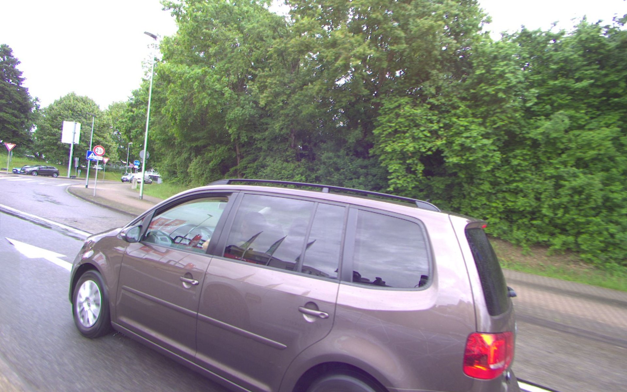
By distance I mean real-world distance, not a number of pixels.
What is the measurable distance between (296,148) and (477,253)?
64.3ft

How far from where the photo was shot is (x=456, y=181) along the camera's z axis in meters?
13.6

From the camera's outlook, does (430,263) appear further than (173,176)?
No

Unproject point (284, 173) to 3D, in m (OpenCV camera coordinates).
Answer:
(-1.82, -1.84, 19.46)

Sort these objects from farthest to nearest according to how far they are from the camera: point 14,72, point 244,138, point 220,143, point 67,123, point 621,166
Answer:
point 14,72 → point 67,123 → point 220,143 → point 244,138 → point 621,166

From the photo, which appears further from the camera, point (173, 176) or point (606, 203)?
point (173, 176)

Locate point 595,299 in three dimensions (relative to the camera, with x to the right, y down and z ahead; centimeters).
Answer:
(669, 218, 769)

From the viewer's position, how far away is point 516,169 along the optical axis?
12.5 m

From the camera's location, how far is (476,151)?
11535mm

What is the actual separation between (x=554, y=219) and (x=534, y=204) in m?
0.99

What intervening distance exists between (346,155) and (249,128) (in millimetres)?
8173

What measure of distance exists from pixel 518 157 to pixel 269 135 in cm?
1320

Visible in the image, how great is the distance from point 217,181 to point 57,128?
49.2 m

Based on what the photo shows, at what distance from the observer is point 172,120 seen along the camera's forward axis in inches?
921

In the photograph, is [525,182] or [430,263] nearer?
[430,263]

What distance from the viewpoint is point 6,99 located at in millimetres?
54849

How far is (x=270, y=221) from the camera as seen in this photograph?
236 centimetres

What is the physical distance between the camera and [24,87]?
5774 cm

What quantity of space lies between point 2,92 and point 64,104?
8.84 m

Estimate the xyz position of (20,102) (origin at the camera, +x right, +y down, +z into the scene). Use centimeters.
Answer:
(-5184, -1728, 5672)

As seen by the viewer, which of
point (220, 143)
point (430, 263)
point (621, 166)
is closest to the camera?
point (430, 263)

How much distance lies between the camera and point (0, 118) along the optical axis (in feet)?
193

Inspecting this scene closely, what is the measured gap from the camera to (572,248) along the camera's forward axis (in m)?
11.9
